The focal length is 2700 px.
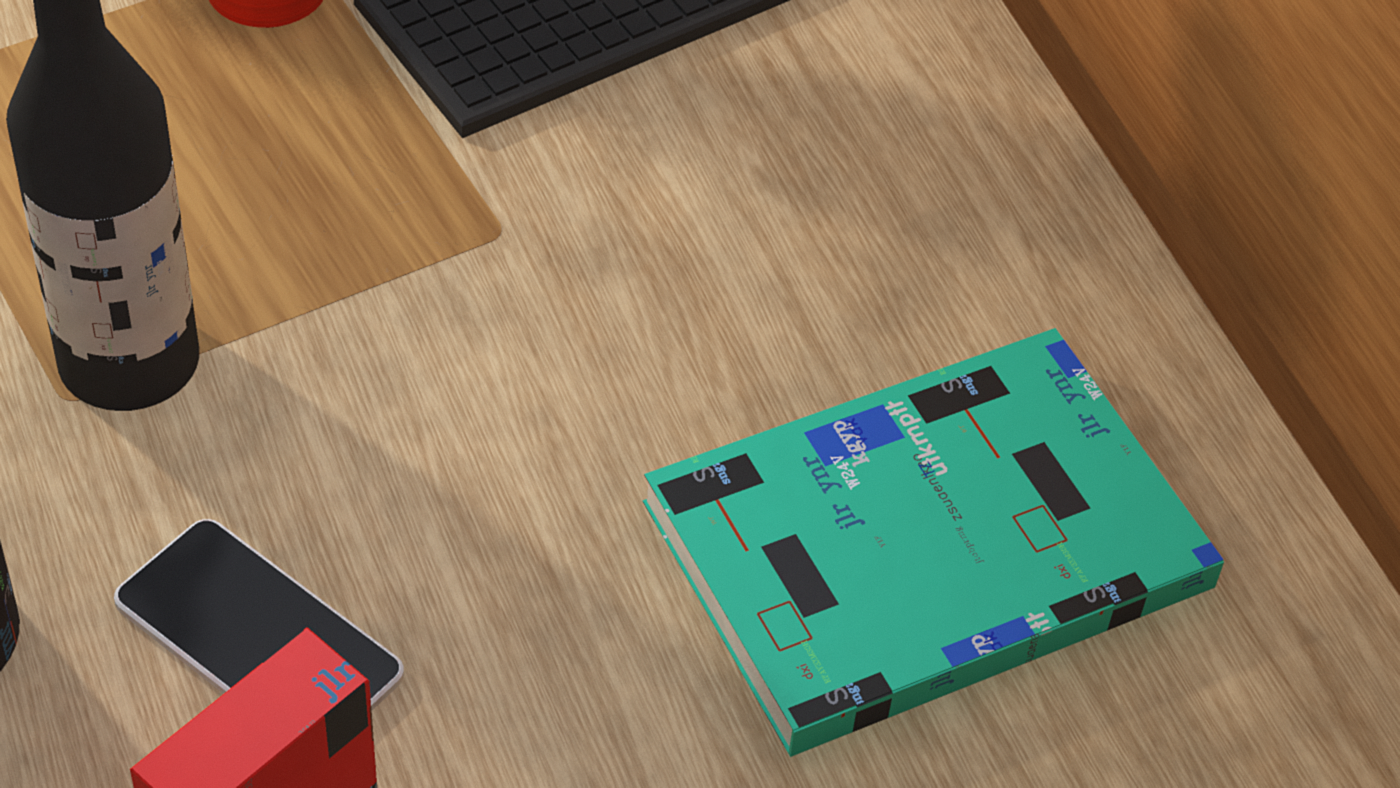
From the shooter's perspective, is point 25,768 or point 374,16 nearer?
point 25,768

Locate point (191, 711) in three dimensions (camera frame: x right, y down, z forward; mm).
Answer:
(-249, 155, 1323)

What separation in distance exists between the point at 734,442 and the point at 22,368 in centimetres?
38.5

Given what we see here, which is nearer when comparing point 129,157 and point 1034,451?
point 129,157

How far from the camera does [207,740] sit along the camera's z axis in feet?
3.610

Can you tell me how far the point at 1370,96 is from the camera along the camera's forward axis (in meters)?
1.369

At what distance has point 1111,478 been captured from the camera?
1.413 metres

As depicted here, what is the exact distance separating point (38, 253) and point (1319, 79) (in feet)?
2.180

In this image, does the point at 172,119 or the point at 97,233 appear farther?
the point at 172,119

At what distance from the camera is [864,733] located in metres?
1.336

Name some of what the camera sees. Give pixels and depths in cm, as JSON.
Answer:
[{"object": "book", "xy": [927, 538], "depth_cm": 138.3}]

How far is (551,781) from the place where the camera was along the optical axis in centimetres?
130.9

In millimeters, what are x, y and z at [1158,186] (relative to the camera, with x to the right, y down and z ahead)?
(274, -124, 1616)

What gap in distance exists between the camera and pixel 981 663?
1344 millimetres

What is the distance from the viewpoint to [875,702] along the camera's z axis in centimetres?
132.3

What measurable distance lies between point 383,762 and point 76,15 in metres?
0.383

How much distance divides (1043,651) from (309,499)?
386mm

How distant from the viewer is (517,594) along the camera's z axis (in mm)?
1376
